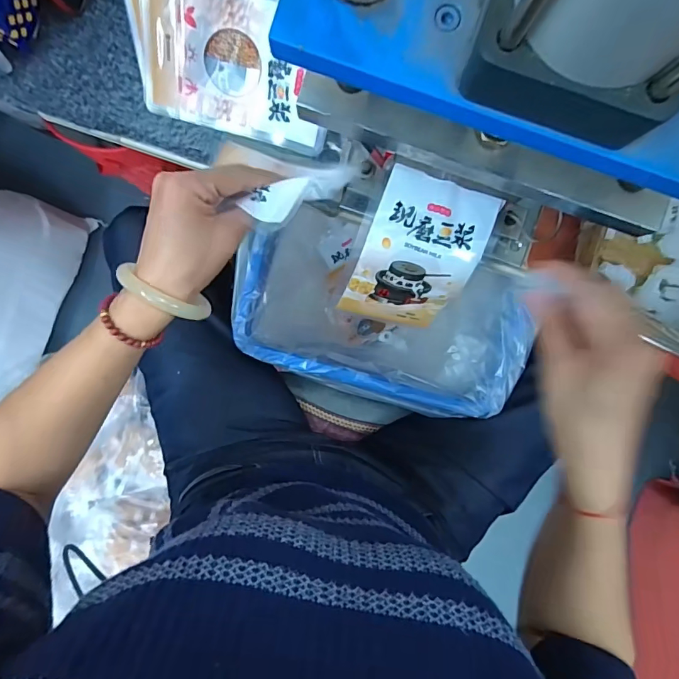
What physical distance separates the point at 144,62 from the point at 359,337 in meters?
0.48

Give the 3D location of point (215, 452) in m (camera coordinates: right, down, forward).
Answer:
(-0.156, 0.142, 0.560)

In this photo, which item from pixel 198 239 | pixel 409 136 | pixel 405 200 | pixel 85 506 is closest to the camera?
pixel 409 136

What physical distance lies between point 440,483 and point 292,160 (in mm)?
407

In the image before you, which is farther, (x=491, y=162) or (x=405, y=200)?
(x=405, y=200)

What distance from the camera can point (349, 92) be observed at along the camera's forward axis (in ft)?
0.88

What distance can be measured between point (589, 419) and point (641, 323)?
68mm

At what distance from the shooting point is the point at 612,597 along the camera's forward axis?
331 millimetres

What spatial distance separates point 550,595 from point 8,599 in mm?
377

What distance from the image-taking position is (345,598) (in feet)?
0.76

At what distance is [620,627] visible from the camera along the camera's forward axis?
0.34 metres

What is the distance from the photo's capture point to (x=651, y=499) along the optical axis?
105.5 cm

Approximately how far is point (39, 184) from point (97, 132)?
33.30 inches

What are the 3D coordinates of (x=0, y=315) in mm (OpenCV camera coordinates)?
(-703, -49, 924)

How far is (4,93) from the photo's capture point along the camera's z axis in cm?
41.7

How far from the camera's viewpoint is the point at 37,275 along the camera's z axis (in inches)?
37.97

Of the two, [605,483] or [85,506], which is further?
[85,506]

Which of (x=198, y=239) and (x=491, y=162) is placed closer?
(x=491, y=162)

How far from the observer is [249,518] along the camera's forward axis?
26.2 cm

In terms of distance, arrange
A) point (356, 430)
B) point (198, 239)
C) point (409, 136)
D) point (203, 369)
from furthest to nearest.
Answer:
point (356, 430), point (203, 369), point (198, 239), point (409, 136)

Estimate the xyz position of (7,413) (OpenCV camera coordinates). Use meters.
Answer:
(-0.246, 0.055, 0.330)

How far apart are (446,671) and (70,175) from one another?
4.080 feet

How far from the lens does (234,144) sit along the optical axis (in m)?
0.41
